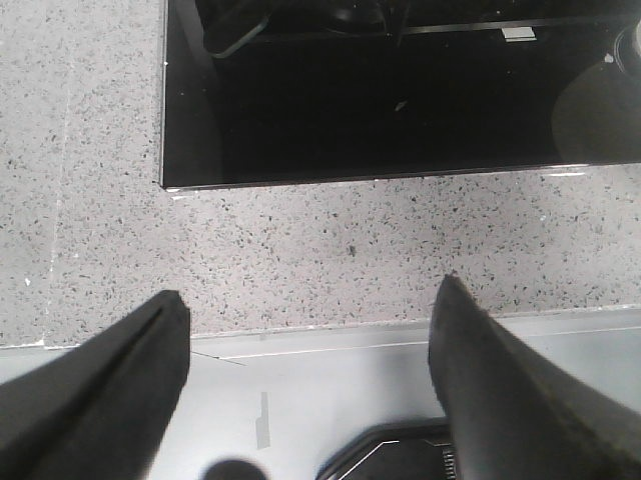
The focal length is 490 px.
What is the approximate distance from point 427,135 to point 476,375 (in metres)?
0.227

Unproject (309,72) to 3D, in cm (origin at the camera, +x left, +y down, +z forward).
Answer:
(0.7, -9.3, 31.6)

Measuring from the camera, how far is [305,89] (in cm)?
31.2

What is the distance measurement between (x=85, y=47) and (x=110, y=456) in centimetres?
31.3

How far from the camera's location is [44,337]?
0.267 m

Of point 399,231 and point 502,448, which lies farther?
point 399,231

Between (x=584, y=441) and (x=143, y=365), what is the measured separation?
71 millimetres

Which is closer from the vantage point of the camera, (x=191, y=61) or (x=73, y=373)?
(x=73, y=373)

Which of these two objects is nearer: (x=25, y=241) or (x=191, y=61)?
(x=25, y=241)

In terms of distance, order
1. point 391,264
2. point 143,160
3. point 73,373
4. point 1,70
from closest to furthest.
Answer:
point 73,373
point 391,264
point 143,160
point 1,70

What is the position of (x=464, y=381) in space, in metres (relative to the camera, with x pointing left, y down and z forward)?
(-0.028, 0.032, 0.098)

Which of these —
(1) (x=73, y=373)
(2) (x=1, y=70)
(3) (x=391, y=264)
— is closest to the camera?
(1) (x=73, y=373)

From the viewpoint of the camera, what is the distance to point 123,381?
0.269ft

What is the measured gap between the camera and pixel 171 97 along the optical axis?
31.1cm

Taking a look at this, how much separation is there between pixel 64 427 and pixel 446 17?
0.331m

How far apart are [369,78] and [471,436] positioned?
0.257 meters

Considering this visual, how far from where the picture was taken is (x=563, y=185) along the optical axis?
0.962ft

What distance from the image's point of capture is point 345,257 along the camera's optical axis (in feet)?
0.918

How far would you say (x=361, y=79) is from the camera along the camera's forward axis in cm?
31.5

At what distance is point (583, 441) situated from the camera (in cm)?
6.4

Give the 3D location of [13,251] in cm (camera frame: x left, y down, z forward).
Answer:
(17.5, 1.9, 28.2)

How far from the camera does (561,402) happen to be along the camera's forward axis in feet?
0.232

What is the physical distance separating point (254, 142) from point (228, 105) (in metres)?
0.031
